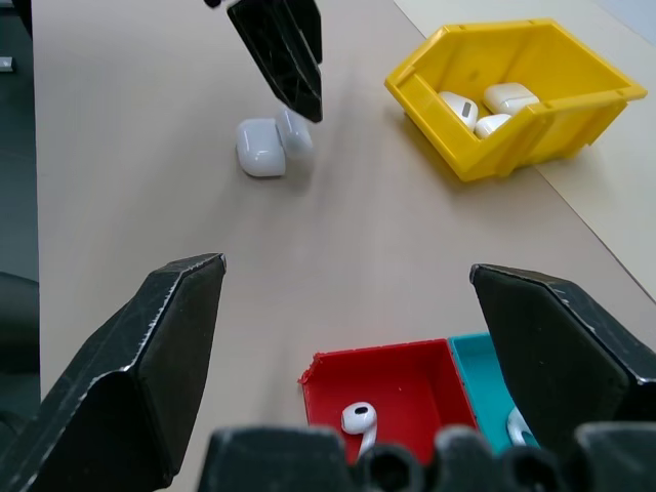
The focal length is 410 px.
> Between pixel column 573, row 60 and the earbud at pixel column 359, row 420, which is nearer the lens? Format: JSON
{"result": "earbud at pixel column 359, row 420"}
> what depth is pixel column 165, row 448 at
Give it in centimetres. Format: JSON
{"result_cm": 6.3}
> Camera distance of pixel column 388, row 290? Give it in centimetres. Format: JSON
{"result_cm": 24.7}
